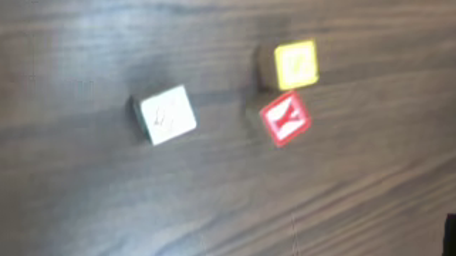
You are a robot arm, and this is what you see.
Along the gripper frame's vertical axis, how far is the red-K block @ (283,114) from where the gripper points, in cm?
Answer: 9.6 centimetres down
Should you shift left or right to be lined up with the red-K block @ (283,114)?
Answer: right
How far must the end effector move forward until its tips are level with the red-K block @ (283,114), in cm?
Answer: approximately 19.9 centimetres
